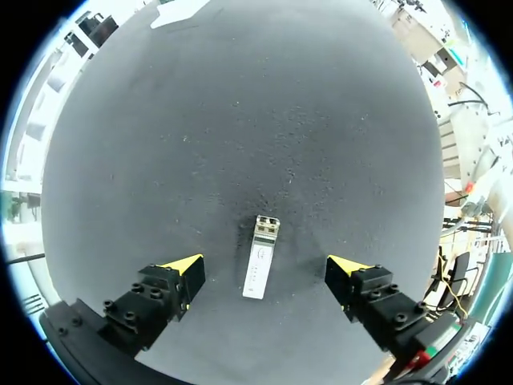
> I want to know how far the optical module is from the camera. Give it in inches. Number only.
3.9
> Width of the optical module please. Give it in inches. Number only.
0.6
